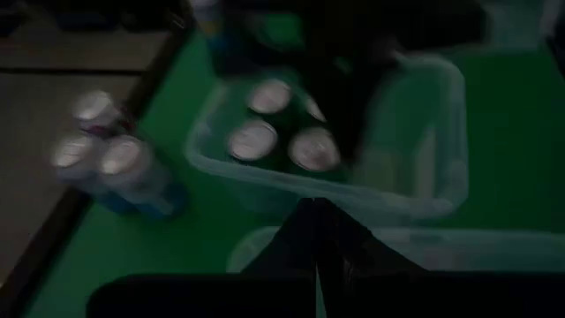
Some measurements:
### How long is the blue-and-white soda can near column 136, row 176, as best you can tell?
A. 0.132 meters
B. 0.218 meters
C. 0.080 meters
A

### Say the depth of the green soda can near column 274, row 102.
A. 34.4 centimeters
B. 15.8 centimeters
A

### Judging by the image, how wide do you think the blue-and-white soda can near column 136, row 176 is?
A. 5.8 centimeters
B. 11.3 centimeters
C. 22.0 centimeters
A

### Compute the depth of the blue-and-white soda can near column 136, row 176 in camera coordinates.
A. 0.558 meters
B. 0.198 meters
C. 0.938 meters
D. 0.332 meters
D

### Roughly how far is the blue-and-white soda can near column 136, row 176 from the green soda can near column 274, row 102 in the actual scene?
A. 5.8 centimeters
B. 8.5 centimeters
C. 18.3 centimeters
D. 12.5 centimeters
C

